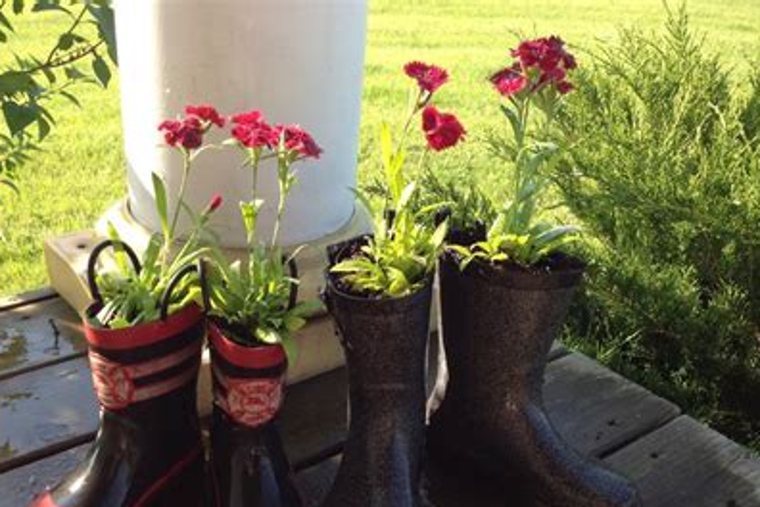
Let me know the depth of the black and red rain boot at (127, 436). [centimetres] A rough figure will do.
106 cm
Checking: how far is the rain boot planter at (384, 362) from the point at (70, 502), in centimetres? A rough figure will do.
27 cm
distance camera the rain boot planter at (384, 362)
[centimetres] A rough figure will do.
103 cm
How far off is the point at (340, 285) from whoever took this picture, in centimetres? A rough figure will do.
102 cm
